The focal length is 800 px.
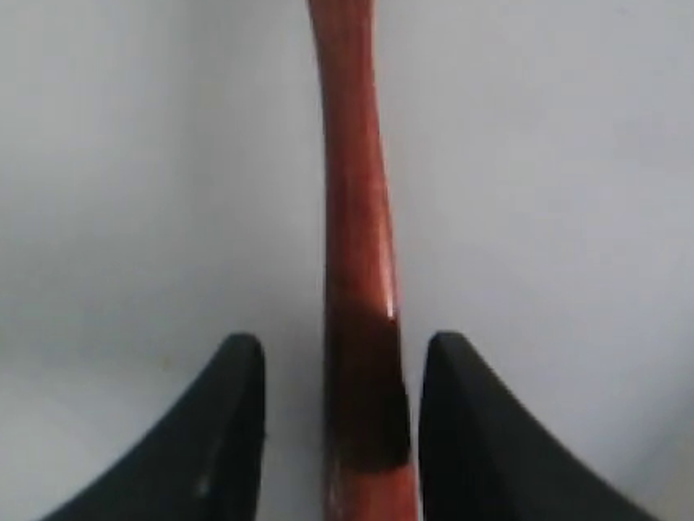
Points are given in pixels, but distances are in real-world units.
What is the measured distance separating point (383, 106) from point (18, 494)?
0.088m

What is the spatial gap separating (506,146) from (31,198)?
78 mm

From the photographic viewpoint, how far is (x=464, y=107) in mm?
127

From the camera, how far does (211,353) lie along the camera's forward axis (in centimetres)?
13.4

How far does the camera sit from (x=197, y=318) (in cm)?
13.3

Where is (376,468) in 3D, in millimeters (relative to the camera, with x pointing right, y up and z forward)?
(4, -30, 122)

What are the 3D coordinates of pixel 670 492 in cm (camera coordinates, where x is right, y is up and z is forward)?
(5.3, -3.7, 13.6)

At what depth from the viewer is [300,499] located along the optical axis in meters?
0.138

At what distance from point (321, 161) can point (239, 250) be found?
0.020 meters

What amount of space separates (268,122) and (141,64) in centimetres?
2.2

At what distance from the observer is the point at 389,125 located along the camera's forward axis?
5.02 inches

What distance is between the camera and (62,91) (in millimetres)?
128

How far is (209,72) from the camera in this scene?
0.126 m

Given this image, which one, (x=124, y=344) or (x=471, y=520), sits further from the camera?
(x=124, y=344)

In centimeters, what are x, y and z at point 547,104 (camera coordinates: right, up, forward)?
(3.2, 2.5, 12.6)

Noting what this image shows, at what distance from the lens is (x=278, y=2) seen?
124 millimetres

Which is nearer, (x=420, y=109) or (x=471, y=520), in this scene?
(x=471, y=520)

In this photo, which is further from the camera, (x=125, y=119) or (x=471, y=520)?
(x=125, y=119)

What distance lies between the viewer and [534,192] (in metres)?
0.129

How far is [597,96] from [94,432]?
9.9cm
